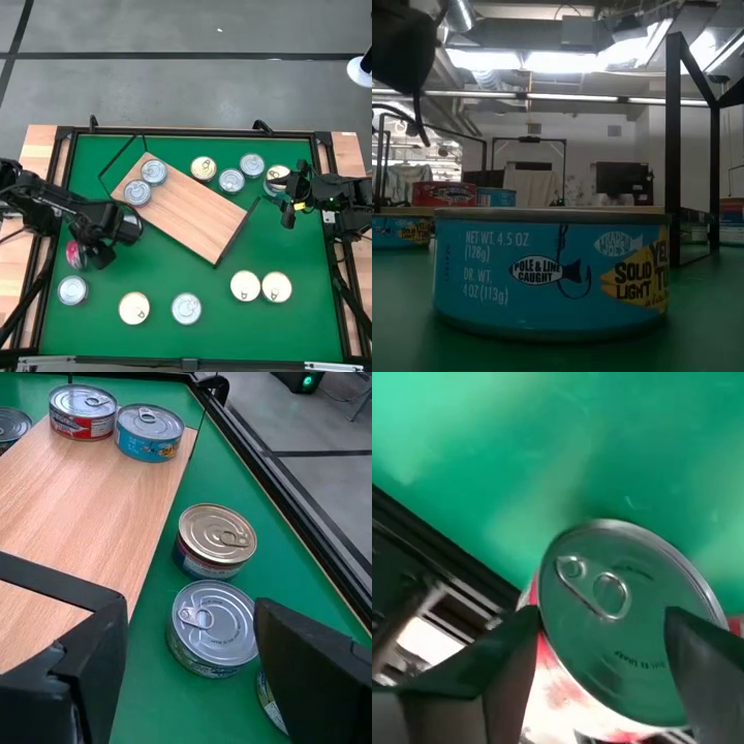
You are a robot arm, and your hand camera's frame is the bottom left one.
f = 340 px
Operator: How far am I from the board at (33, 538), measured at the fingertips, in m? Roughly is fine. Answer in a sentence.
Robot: Measured at the fingertips, my distance to the board at (33, 538) is 0.23 metres.
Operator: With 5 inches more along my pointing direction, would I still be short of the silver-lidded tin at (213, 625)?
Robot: Yes
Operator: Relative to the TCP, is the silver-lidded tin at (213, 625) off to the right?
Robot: Yes
